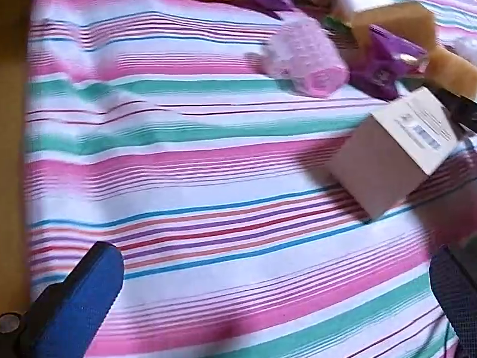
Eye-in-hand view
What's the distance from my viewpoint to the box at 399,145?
Approximately 20.7 centimetres

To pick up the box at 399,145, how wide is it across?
Approximately 5.1 centimetres

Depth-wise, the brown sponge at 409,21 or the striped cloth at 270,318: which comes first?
The striped cloth

